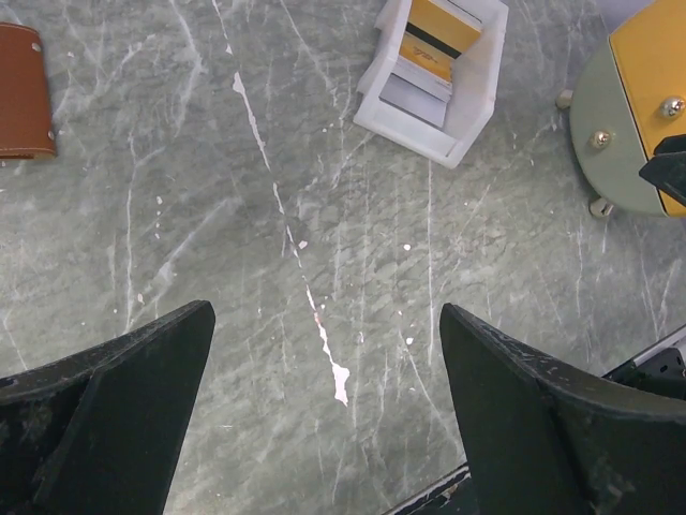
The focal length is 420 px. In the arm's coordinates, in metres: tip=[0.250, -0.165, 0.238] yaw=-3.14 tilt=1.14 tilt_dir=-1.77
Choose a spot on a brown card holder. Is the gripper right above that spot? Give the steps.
Brown card holder: pixel (27, 138)
Spot straight below the gripper: (240, 339)
Gap right in the picture: about -0.168 m
Gap up in the picture: about 0.141 m
Picture right, in the arm's axes = (cos(yaw), sin(yaw)) = (cos(-3.14), sin(-3.14)) = (-1.000, -0.002)
Picture up, in the arm's axes = (-sin(yaw), cos(yaw)) = (0.002, -1.000)
Move = gap right * picture right + gap up * picture up = -0.168 * (-1.000, -0.002) + 0.141 * (0.002, -1.000) = (0.168, -0.141) m
New position = tip + move = (0.250, -0.165) + (0.168, -0.141) = (0.418, -0.306) m
Length of the move = sqrt(0.168^2 + (-0.141)^2) = 0.219 m
Lined up (within 0.02 m)? 0.219 >= 0.02, so no
